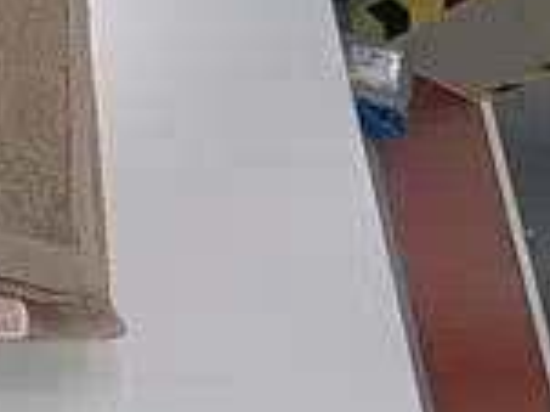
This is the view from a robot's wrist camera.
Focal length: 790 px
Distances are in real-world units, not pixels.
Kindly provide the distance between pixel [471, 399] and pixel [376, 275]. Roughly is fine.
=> Around 194cm
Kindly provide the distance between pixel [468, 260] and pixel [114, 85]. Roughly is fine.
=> Around 232cm
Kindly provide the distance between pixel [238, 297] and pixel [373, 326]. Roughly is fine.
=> Around 11cm
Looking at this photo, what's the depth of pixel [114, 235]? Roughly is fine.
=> Around 31cm
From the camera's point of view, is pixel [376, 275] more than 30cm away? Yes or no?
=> Yes
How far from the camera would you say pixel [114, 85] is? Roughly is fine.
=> Around 34cm
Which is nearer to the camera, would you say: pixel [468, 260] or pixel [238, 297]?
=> Pixel [238, 297]
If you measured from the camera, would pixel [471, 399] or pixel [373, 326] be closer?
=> Pixel [373, 326]
